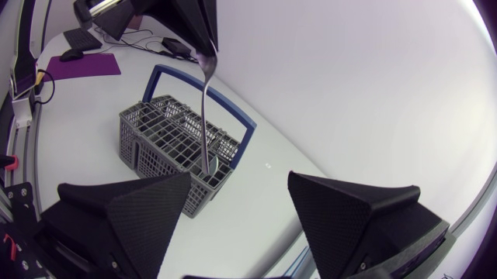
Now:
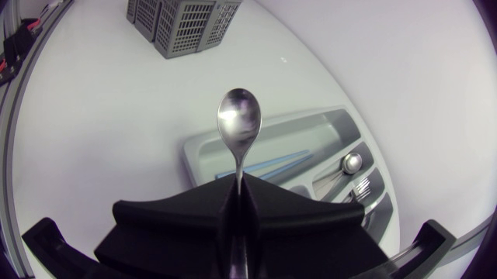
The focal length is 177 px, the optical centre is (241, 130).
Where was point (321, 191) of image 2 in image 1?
hidden
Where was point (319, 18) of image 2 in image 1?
[286, 99]
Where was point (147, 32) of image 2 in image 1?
hidden
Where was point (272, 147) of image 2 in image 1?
[287, 258]
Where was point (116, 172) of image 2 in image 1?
out of view
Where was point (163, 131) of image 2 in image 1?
out of view
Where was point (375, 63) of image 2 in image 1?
[341, 137]
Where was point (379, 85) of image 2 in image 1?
[346, 155]
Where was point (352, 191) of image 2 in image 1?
hidden
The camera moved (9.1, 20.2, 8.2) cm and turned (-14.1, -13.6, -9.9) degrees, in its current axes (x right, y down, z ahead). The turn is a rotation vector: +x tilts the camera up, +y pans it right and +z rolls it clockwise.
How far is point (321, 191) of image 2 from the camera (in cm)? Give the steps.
In image 1: hidden, so can't triangulate
Depth ≈ 25.9 cm
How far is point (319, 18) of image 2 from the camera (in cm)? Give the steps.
In image 1: (286, 99)
Lens distortion: too large to triangulate
Depth ≈ 57.5 cm
